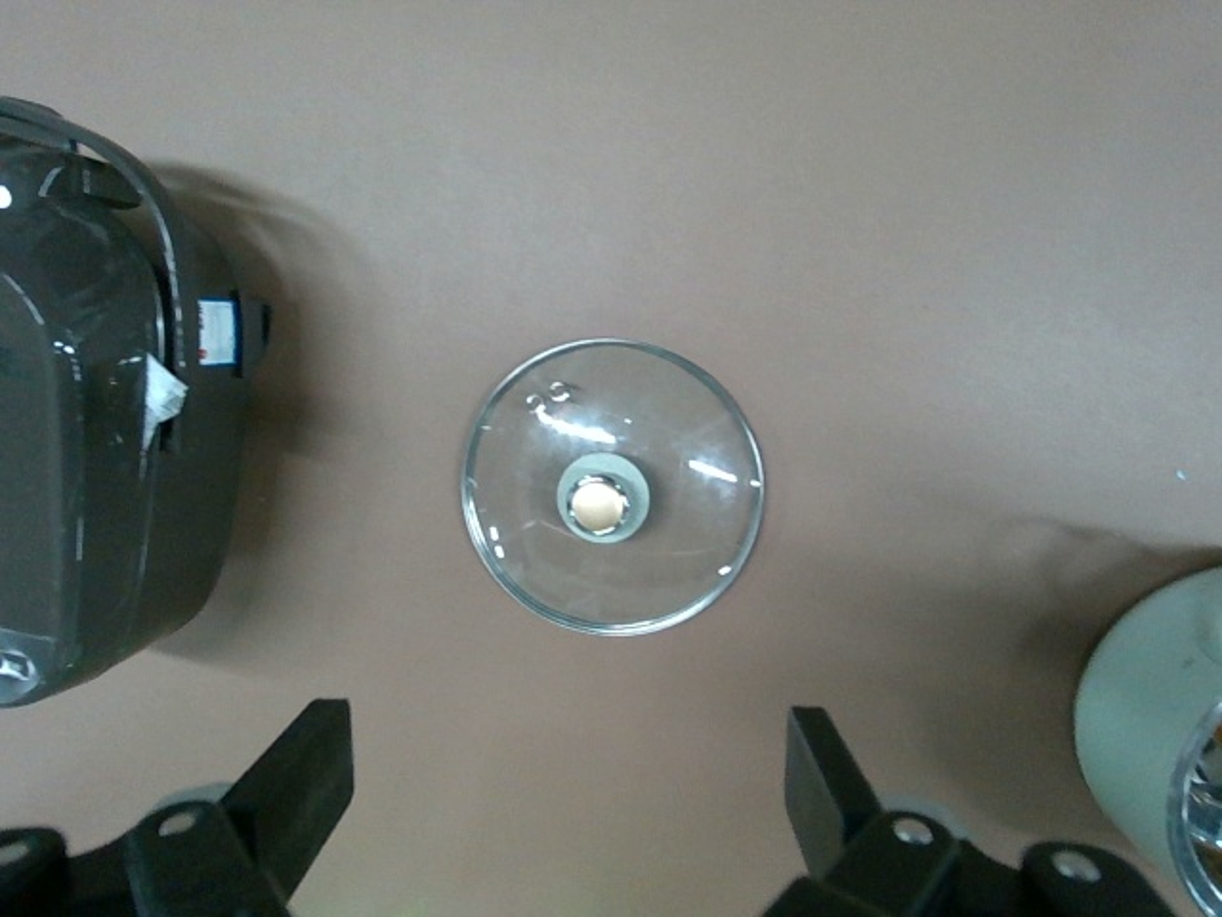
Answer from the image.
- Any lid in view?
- yes
